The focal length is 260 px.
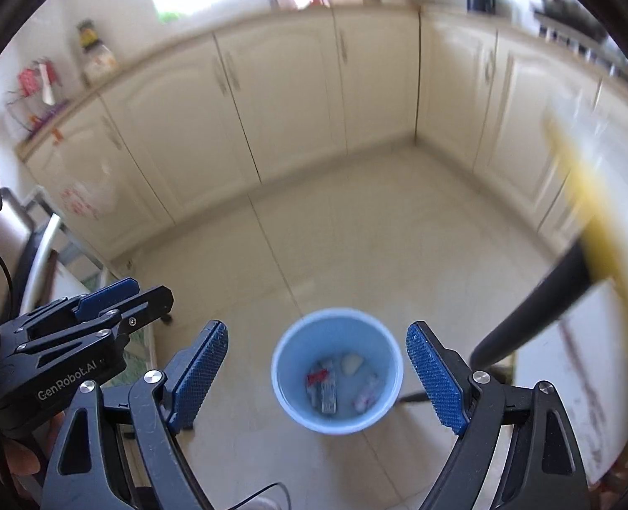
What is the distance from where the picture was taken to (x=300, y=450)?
534 mm

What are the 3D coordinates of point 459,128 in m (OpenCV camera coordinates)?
(0.622, -0.540, 0.876)

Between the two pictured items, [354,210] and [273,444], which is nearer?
[273,444]

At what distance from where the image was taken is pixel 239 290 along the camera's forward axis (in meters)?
0.850

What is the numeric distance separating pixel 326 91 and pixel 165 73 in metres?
0.590

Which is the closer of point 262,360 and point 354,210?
point 262,360

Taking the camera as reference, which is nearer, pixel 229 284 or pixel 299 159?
pixel 229 284

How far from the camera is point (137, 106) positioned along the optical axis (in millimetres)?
583

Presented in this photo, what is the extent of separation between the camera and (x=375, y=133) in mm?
1096

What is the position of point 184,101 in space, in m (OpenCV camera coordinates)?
(-0.427, -0.506, 0.657)

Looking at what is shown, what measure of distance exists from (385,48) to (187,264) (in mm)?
1186

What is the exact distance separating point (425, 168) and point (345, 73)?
57.8 centimetres

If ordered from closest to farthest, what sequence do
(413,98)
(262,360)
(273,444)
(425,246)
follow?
(273,444), (262,360), (425,246), (413,98)

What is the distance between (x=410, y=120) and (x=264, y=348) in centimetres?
120.3

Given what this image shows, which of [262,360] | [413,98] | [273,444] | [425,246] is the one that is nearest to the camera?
[273,444]

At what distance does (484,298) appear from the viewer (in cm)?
69.3

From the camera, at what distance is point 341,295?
0.793 m

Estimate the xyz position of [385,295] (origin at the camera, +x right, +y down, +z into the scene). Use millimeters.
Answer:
(220, 125, 772)

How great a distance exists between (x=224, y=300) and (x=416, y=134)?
1212 mm

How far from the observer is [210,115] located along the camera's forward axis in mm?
742

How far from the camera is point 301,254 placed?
906 mm

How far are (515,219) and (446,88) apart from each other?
62.1 centimetres

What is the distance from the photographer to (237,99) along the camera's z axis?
74.0cm
